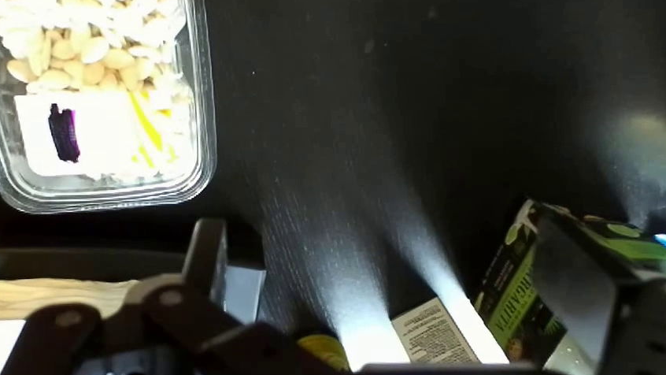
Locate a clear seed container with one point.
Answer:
[97, 40]

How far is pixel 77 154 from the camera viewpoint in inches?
13.76

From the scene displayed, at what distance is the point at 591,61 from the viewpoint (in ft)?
1.508

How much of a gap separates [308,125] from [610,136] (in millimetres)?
247

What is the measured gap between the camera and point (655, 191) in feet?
1.705

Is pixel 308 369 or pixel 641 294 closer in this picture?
pixel 308 369

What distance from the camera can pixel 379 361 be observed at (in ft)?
1.756

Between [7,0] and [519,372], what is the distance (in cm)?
32.9

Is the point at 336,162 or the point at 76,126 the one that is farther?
the point at 336,162

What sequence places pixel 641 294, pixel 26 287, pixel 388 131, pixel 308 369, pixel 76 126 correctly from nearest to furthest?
pixel 308 369 < pixel 641 294 < pixel 76 126 < pixel 26 287 < pixel 388 131

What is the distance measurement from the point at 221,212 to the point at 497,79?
0.768ft

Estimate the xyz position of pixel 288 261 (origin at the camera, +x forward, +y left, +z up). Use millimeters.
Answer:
(477, 37, -61)

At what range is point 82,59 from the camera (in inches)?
12.90

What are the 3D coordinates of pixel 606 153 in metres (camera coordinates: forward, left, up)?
(0.495, -0.220, 0.028)

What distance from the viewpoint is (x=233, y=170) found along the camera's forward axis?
1.429 ft

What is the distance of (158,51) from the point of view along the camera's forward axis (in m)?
0.334

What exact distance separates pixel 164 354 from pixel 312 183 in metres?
0.346

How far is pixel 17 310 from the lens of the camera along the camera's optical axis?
0.356 m
